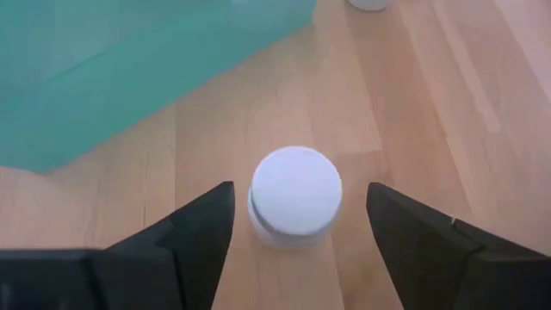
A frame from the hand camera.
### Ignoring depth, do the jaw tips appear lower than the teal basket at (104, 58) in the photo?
yes

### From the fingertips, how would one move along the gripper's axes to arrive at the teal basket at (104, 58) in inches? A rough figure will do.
4 to the left, 2 up, 2 forward

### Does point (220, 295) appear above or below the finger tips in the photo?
below

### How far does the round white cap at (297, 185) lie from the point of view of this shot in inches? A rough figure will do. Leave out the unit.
4

